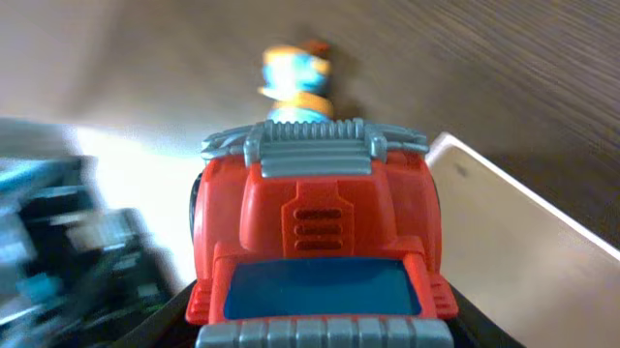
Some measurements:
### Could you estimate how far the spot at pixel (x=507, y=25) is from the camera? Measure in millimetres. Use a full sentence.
The z-distance from the camera to the spot at pixel (x=507, y=25) is 266 millimetres.

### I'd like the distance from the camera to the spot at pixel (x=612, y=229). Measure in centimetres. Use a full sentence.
Measured from the camera, the spot at pixel (x=612, y=229) is 22.1 centimetres away.

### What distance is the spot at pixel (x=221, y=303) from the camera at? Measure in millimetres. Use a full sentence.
The spot at pixel (x=221, y=303) is at a depth of 63 millimetres.

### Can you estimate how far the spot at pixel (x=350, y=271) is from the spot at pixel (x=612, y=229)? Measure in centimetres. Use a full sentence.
Going straight from the spot at pixel (x=612, y=229) to the spot at pixel (x=350, y=271) covers 25.8 centimetres.

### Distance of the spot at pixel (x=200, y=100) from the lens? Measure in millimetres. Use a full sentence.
Seen from the camera, the spot at pixel (x=200, y=100) lies at a depth of 482 millimetres.

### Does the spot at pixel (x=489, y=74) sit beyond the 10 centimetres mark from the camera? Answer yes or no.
Yes.

